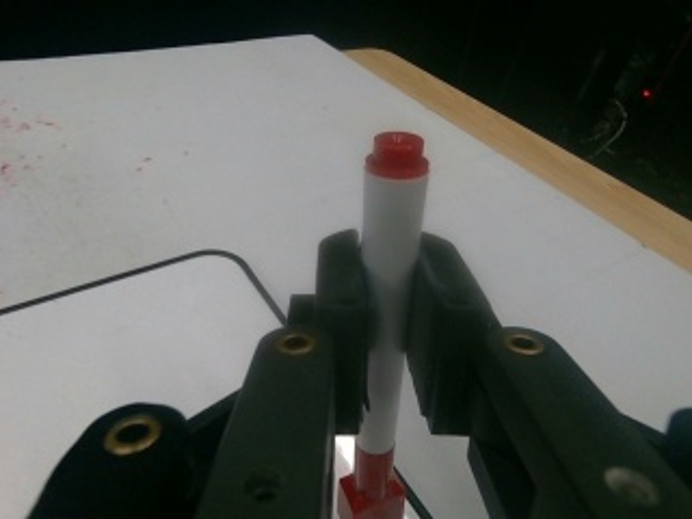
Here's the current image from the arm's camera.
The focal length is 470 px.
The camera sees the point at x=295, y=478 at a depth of 48 mm.
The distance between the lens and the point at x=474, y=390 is 77 mm.
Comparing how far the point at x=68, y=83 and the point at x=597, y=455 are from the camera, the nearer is the point at x=597, y=455.
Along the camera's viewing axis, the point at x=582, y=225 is 289 mm out.
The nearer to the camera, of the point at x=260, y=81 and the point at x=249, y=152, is the point at x=249, y=152.
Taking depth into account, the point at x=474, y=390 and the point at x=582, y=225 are 250 mm apart.
